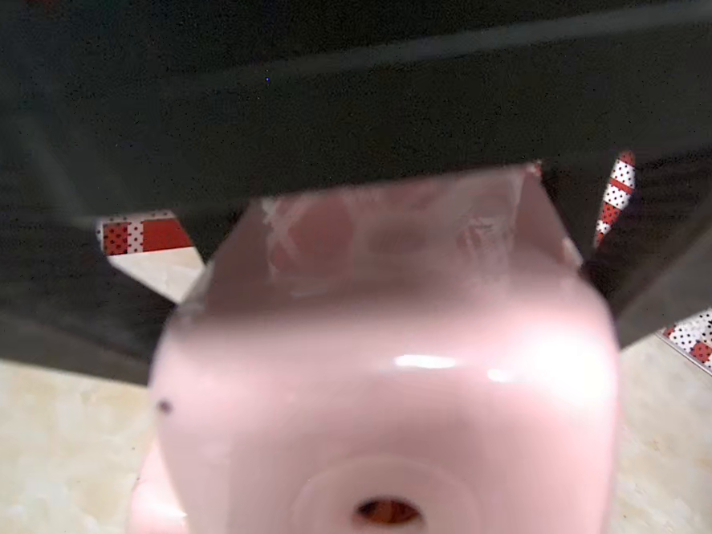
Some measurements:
The 3D distance between the spot at column 706, row 443 and the spot at column 452, row 324 comes to 48.2 cm.
Measured in 3D, the distance from the spot at column 120, row 531 to the spot at column 595, row 368 is 27.1 cm.
Of the spot at column 372, row 383 and the spot at column 120, row 531, nearest the camera position is the spot at column 372, row 383.
The spot at column 595, row 368 has a depth from the camera of 5.4 cm.
Between the spot at column 75, row 454 and the spot at column 121, row 513, the distance is 4.4 cm.
The spot at column 75, row 454 has a depth from the camera of 29.1 cm.
The spot at column 121, row 513 sits 26.8 cm from the camera.
The camera is separated from the spot at column 452, row 324 by 5.5 cm.
